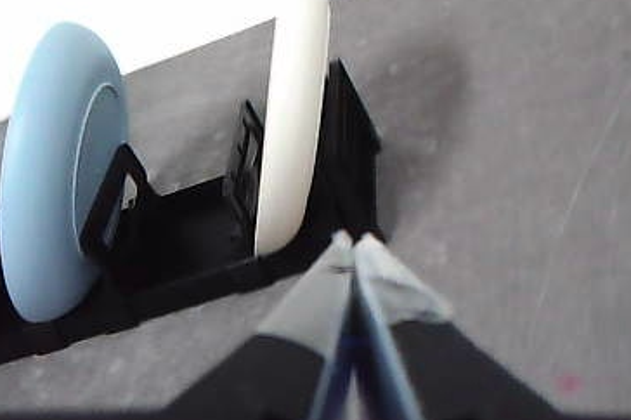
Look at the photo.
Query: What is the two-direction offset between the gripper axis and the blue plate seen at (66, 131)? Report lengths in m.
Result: The gripper should go 0.166 m left and 0.103 m down.
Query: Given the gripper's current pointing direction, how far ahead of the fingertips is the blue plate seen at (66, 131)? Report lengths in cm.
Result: Roughly 30.4 cm.
